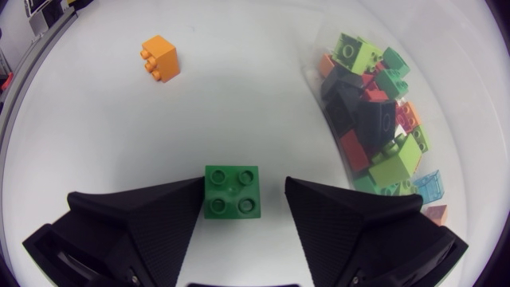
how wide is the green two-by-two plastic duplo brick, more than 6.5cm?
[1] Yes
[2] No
2
